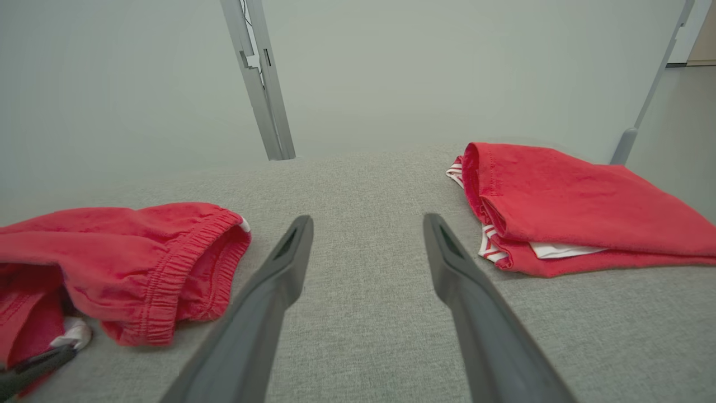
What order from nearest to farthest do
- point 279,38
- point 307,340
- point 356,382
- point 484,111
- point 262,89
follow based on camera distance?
point 356,382 < point 307,340 < point 279,38 < point 262,89 < point 484,111

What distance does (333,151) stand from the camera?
0.744m

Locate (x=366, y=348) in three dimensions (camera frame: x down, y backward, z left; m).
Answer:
(0.095, -0.177, -0.007)

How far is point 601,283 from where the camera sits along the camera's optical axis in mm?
204

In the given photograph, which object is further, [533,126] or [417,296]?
[533,126]

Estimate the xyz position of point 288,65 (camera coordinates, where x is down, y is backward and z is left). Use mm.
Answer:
(-308, -623, 154)

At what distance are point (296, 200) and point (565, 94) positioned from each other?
0.766 metres

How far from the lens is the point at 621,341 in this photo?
170 millimetres

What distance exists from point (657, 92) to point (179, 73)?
120.4 centimetres

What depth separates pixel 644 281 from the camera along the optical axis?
20.3cm

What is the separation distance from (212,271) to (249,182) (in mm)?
185

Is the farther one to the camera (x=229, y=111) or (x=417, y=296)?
(x=229, y=111)

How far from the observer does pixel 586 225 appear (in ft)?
0.730

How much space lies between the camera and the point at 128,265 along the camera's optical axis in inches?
6.50

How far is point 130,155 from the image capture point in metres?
0.711

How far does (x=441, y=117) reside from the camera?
2.334ft

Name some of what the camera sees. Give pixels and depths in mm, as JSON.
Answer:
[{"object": "garment", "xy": [140, 262], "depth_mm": 168}]

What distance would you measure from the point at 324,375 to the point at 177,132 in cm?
73.1
